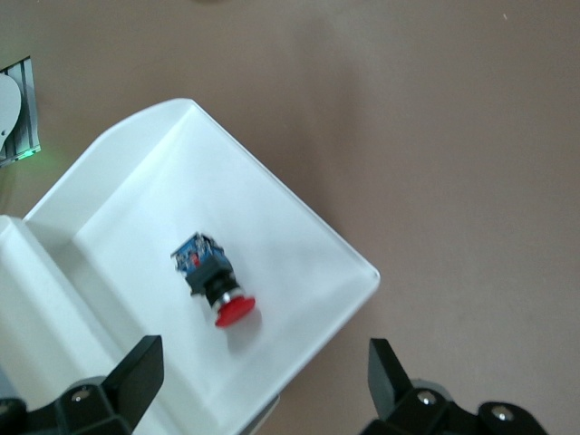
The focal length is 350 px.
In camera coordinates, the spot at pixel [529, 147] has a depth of 15.8 inches.
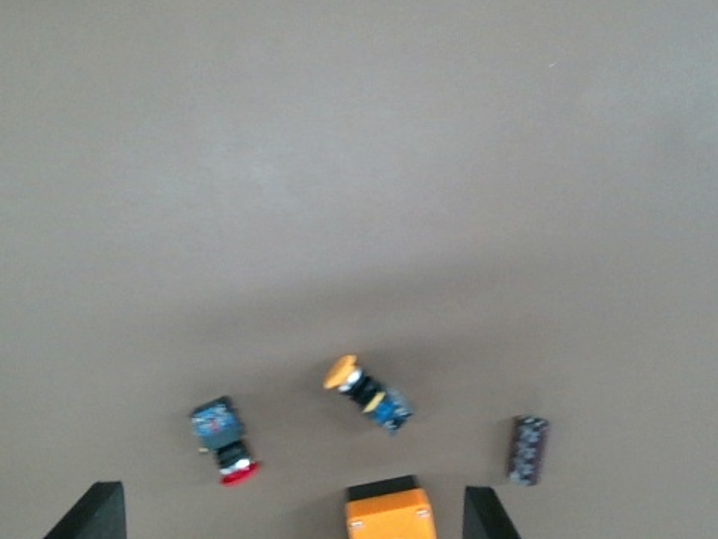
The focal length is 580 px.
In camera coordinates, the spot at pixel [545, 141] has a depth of 21.6 inches.
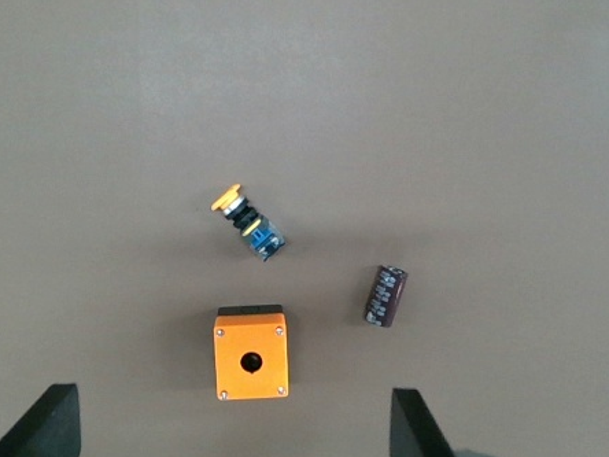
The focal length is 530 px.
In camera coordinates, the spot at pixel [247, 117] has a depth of 21.6 inches.
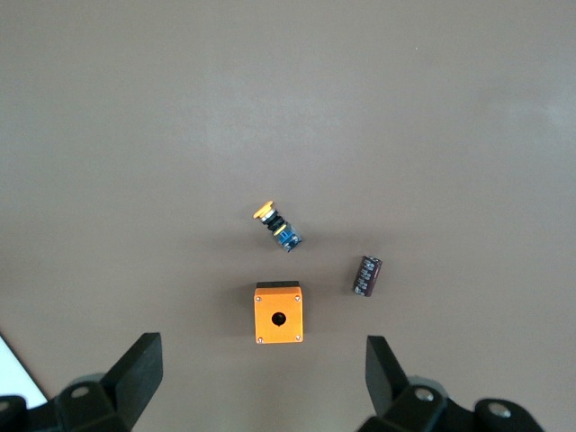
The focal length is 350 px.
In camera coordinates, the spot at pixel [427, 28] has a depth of 20.9 inches.
